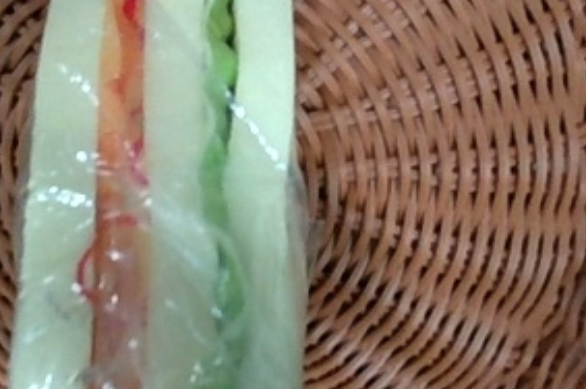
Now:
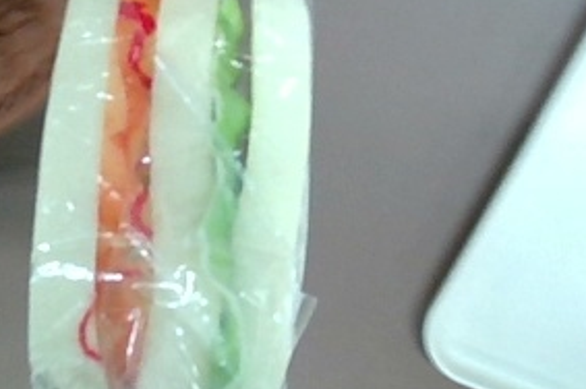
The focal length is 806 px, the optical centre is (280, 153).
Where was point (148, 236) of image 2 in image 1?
moved
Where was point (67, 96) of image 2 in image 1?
moved
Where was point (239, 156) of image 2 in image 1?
moved
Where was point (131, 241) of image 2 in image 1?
moved
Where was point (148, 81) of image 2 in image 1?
moved
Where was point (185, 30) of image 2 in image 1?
moved
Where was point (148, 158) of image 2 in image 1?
moved
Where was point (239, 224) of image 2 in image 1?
moved
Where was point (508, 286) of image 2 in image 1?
out of view
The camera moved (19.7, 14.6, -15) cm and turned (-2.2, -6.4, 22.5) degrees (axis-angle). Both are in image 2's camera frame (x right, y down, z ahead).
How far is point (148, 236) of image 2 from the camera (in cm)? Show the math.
Same point in image 1: it moved, so can't triangulate
Estimated depth ≈ 11.6 cm
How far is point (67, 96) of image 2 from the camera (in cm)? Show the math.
Same point in image 1: it moved, so can't triangulate
Estimated depth ≈ 12.4 cm
